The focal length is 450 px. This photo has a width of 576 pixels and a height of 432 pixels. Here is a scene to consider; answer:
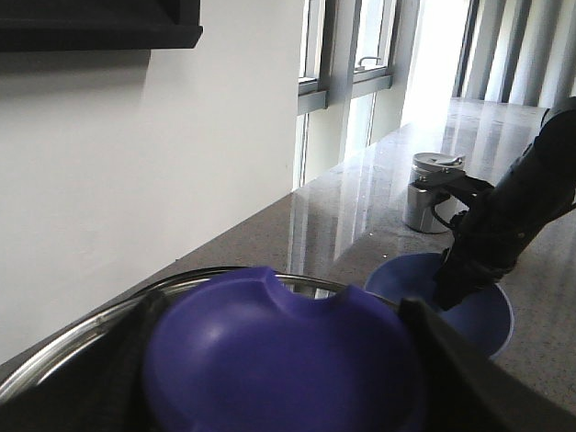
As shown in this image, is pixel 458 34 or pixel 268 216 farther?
pixel 458 34

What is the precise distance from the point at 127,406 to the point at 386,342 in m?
0.049

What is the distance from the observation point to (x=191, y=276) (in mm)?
324

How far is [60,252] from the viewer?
0.466 meters

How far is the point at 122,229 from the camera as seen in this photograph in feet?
1.751

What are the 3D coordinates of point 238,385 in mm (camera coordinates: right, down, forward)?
(-9, 32, 86)

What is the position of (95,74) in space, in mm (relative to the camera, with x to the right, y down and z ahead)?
(-190, -139, 445)

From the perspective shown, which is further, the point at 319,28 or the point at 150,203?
the point at 319,28

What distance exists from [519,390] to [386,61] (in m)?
2.334

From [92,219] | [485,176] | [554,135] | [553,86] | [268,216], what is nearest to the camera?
[554,135]

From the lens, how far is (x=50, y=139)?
42.1 cm

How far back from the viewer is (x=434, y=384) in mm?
83

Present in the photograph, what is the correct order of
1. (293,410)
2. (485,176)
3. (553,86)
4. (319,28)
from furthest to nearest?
1. (553,86)
2. (319,28)
3. (485,176)
4. (293,410)

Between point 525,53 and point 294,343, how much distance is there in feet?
7.859

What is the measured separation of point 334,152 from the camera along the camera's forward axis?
5.692 ft

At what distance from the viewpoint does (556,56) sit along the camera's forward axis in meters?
2.031

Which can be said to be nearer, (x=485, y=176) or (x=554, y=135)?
(x=554, y=135)

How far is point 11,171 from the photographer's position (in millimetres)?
398

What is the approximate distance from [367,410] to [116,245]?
0.497 meters

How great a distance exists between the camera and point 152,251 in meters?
0.591

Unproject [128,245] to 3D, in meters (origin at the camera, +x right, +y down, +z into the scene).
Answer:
(-0.193, 0.036, 0.549)

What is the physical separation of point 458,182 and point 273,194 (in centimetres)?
41.2

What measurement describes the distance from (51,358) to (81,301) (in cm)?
30.0
